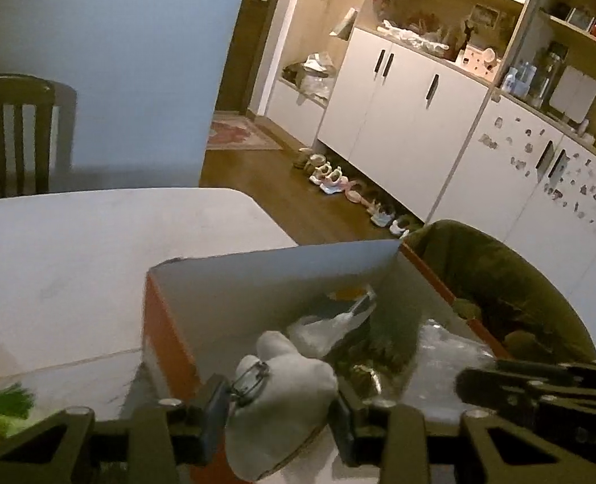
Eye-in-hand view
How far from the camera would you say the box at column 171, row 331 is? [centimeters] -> Approximately 26.5 cm.
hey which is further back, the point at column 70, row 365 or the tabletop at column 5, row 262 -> The more distant is the tabletop at column 5, row 262.
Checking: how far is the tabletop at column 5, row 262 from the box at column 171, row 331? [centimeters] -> About 26.6 cm apart.
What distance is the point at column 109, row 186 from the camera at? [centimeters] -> I'd say 125.7 cm.
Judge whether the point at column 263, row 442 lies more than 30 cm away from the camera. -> No
